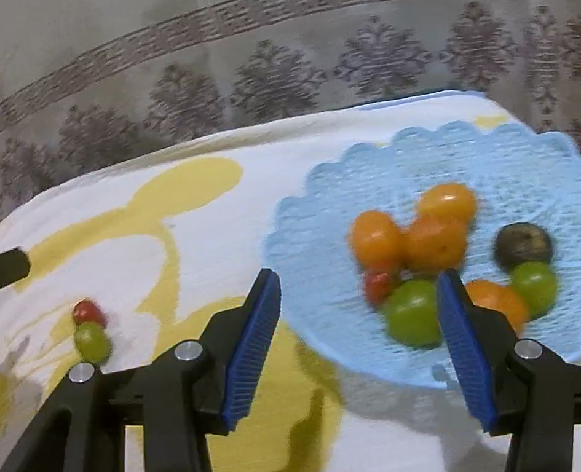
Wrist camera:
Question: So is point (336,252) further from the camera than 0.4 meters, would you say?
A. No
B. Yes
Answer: A. No

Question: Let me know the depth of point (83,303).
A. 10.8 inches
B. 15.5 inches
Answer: A. 10.8 inches

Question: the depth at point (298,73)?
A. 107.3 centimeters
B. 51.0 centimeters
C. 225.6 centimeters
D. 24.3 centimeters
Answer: B. 51.0 centimeters

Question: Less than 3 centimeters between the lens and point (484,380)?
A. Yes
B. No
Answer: B. No

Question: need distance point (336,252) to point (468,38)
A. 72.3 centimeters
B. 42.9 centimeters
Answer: B. 42.9 centimeters

